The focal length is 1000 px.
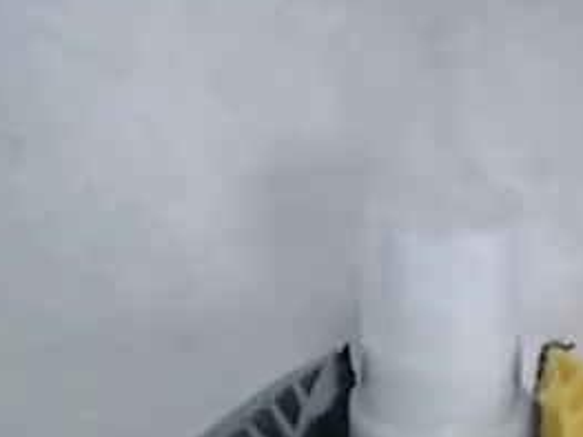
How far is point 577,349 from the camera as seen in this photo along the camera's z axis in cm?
13.9

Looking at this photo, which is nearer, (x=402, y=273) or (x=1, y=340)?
(x=402, y=273)

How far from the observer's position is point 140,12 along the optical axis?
153 mm

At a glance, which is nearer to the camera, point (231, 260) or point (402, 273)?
point (402, 273)

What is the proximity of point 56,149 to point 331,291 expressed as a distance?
0.047m

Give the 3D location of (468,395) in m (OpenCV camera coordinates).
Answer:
(0.021, 0.021, 0.116)

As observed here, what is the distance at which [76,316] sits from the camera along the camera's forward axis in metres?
0.159

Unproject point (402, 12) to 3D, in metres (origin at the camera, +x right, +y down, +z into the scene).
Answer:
(0.016, -0.030, 0.143)

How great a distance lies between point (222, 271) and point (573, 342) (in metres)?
0.053

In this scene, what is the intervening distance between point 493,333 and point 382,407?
0.053 ft

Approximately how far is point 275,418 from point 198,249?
0.140 ft

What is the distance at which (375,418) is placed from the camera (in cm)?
12.1

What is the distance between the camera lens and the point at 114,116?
0.155 metres

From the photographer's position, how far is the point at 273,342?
0.151m

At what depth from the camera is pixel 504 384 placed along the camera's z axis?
0.388 feet

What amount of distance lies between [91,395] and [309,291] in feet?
0.123

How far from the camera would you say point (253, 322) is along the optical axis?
0.152 meters

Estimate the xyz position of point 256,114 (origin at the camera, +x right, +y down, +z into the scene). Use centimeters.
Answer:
(-0.5, -1.5, 15.0)

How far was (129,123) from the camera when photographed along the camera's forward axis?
0.508 ft

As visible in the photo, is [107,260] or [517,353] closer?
[517,353]

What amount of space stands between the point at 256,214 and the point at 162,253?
1.6cm
